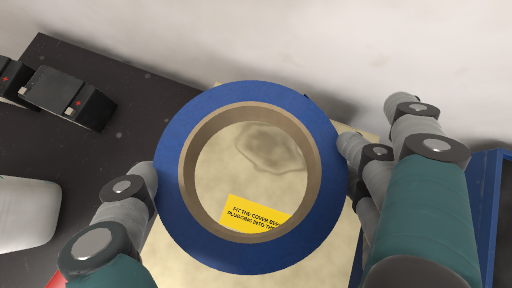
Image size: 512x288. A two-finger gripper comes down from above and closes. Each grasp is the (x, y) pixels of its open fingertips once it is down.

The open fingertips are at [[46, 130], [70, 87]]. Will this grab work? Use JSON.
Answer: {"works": false, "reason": "finger_hits_object"}

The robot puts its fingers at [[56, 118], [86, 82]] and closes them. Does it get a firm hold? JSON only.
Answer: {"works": true}

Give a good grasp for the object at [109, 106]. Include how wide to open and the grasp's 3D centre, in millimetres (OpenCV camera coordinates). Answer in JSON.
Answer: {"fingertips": [[52, 118], [80, 78]], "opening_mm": 90, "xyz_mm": [-351, -86, 437]}

